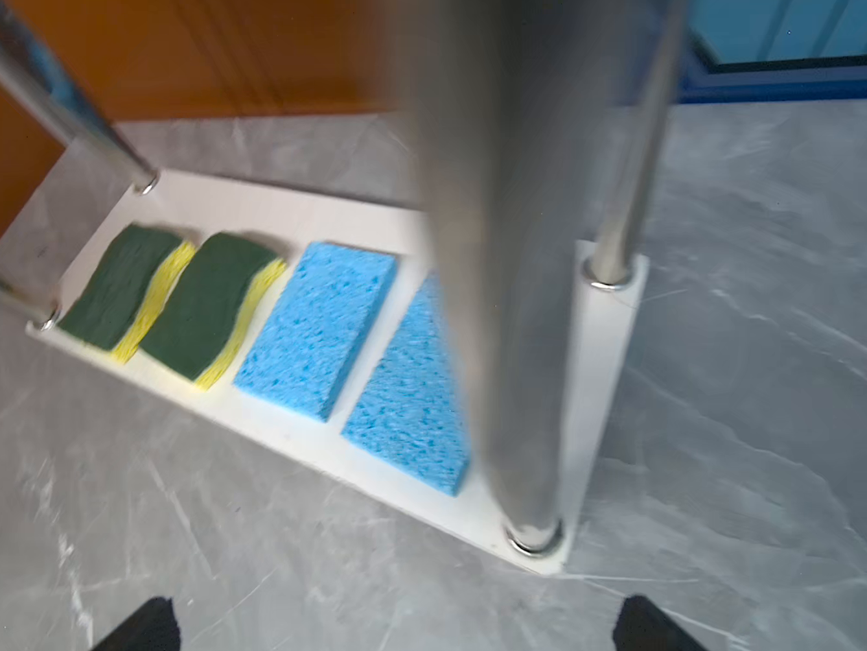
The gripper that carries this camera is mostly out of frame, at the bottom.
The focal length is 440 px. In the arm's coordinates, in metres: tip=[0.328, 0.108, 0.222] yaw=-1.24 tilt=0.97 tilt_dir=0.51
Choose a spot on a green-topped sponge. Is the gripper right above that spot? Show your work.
Green-topped sponge: at (195, 338)
Spot straight below the gripper: (484, 614)
Error right in the picture ≈ -0.183 m
Error up in the picture ≈ 0.169 m
Picture right, in the arm's axes = (cos(yaw), sin(yaw)) = (cos(-1.24), sin(-1.24)) = (0.325, -0.946)
Picture up, in the arm's axes = (-sin(yaw), cos(yaw)) = (0.946, 0.325)
Move = error right × picture right + error up × picture up = -0.183 × (0.325, -0.946) + 0.169 × (0.946, 0.325) = (0.100, 0.228) m
Target = tip + move = (0.328, 0.108) + (0.100, 0.228) = (0.428, 0.336) m
Distance to move = √(0.100² + 0.228²) = 0.249 m
Lined up (within 0.02 m)? 0.249 ≥ 0.02, so no
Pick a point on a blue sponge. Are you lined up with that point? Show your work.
Blue sponge: at (295, 370)
Spot straight below the gripper: (484, 614)
Error right in the picture ≈ -0.106 m
Error up in the picture ≈ 0.138 m
Picture right, in the arm's axes = (cos(yaw), sin(yaw)) = (cos(-1.24), sin(-1.24)) = (0.325, -0.946)
Picture up, in the arm's axes = (-sin(yaw), cos(yaw)) = (0.946, 0.325)
Move = error right × picture right + error up × picture up = -0.106 × (0.325, -0.946) + 0.138 × (0.946, 0.325) = (0.096, 0.145) m
Target = tip + move = (0.328, 0.108) + (0.096, 0.145) = (0.424, 0.253) m
Distance to move = √(0.096² + 0.145²) = 0.174 m
Lined up (within 0.02 m)? 0.174 ≥ 0.02, so no
